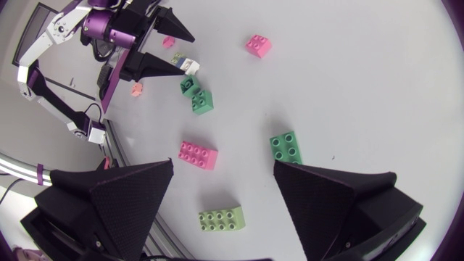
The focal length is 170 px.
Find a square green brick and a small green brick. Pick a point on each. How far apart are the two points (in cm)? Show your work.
Square green brick: at (201, 98), depth ~ 27.1 cm
Small green brick: at (222, 220), depth ~ 19.1 cm
Offset in the image plane ~ 17.1 cm
Depth offset = 27.1 - 19.1 = 8.0 cm
Total distance = sqrt(offset in the image plane**2 + depth offset**2) = sqrt(17.1**2 + 8.0**2) = 18.9 cm
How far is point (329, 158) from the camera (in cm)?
16.3
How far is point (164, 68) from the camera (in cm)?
22.9
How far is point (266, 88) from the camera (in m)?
0.23
